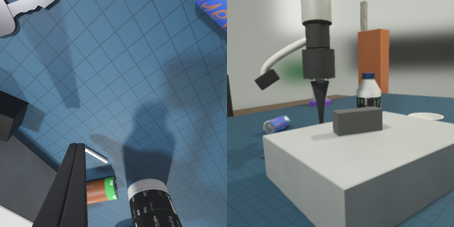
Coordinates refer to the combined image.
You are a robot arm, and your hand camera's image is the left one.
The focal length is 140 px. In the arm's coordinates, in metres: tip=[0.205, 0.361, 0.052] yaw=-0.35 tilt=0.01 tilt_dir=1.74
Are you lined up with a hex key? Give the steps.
Hex key: at (96, 154)
Where the gripper would land: (81, 127)
Offset right in the picture ≈ 0.016 m
Offset up in the picture ≈ -0.037 m
Picture right, in the arm's axes = (cos(yaw), sin(yaw)) = (cos(-0.35), sin(-0.35)) = (0.939, -0.343)
Picture up, in the arm's axes = (-sin(yaw), cos(yaw)) = (0.343, 0.939)
Move = offset right * picture right + offset up * picture up = 0.016 * (0.939, -0.343) + (-0.037) * (0.343, 0.939) = (0.002, -0.040) m
New position = tip + move = (0.205, 0.361) + (0.002, -0.040) = (0.207, 0.321) m
Distance to move = sqrt(0.002^2 + (-0.040)^2) = 0.040 m
Lined up (within 0.02 m)? 0.040 >= 0.02, so no
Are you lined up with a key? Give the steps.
Key: at (5, 13)
Where the gripper would land: (81, 127)
Offset right in the picture ≈ -0.042 m
Offset up in the picture ≈ 0.097 m
Picture right, in the arm's axes = (cos(yaw), sin(yaw)) = (cos(-0.35), sin(-0.35)) = (0.939, -0.343)
Picture up, in the arm's axes = (-sin(yaw), cos(yaw)) = (0.343, 0.939)
Move = offset right * picture right + offset up * picture up = -0.042 * (0.939, -0.343) + 0.097 * (0.343, 0.939) = (-0.006, 0.105) m
New position = tip + move = (0.205, 0.361) + (-0.006, 0.105) = (0.199, 0.466) m
Distance to move = sqrt((-0.006)^2 + 0.105^2) = 0.105 m
Lined up (within 0.02 m)? 0.105 >= 0.02, so no
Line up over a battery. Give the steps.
Battery: at (101, 190)
Where the gripper would land: (81, 127)
Offset right in the picture ≈ 0.021 m
Offset up in the picture ≈ -0.082 m
Picture right, in the arm's axes = (cos(yaw), sin(yaw)) = (cos(-0.35), sin(-0.35)) = (0.939, -0.343)
Picture up, in the arm's axes = (-sin(yaw), cos(yaw)) = (0.343, 0.939)
Move = offset right * picture right + offset up * picture up = 0.021 * (0.939, -0.343) + (-0.082) * (0.343, 0.939) = (-0.008, -0.084) m
New position = tip + move = (0.205, 0.361) + (-0.008, -0.084) = (0.197, 0.277) m
Distance to move = sqrt((-0.008)^2 + (-0.084)^2) = 0.084 m
Lined up before the move (within 0.02 m)? 0.084 >= 0.02, so no
